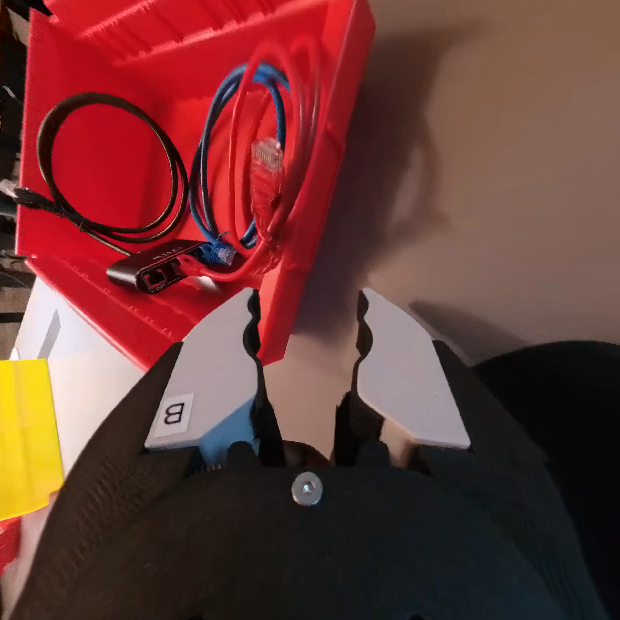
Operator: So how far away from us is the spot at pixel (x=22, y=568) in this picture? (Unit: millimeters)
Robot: 715 mm.
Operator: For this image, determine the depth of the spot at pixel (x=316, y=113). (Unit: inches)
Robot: 5.0 in.
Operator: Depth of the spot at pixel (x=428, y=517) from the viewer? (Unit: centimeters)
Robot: 4.5 cm.
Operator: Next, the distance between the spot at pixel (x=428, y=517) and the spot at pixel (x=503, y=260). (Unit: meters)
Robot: 0.136 m.
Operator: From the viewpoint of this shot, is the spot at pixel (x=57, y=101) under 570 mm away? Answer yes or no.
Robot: Yes.
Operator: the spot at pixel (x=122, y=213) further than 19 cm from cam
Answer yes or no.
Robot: Yes.
